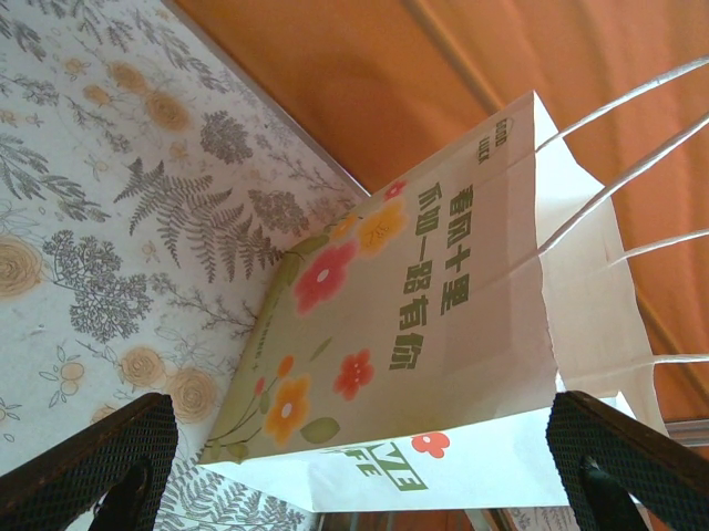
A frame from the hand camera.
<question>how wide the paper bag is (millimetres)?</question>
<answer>About 303 millimeters across.</answer>
